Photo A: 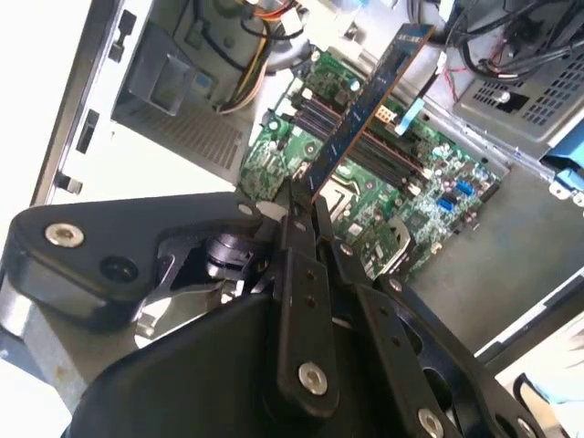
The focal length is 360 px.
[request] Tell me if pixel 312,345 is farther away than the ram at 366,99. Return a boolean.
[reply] false
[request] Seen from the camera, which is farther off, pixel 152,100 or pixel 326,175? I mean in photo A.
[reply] pixel 152,100
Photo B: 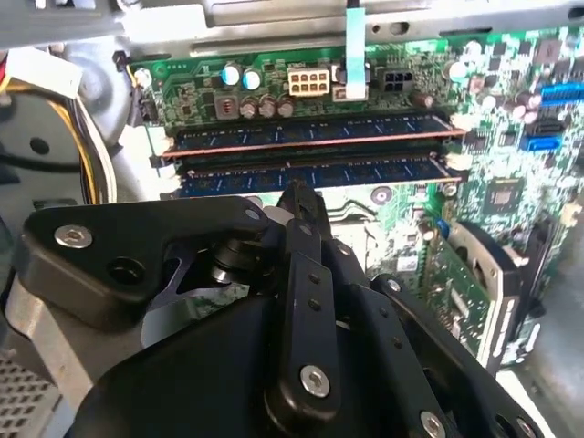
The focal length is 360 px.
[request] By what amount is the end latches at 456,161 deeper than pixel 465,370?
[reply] 9.4 centimeters
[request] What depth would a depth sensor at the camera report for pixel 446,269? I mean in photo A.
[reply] 40.3 centimeters
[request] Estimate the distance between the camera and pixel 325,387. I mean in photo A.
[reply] 6.3 centimeters
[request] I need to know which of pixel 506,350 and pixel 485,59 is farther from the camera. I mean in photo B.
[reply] pixel 506,350
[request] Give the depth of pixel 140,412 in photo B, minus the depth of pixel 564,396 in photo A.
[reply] -87.9 centimeters
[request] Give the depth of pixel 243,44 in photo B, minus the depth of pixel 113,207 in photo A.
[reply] 9.5 centimeters
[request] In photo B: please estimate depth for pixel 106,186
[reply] 19.8 centimeters
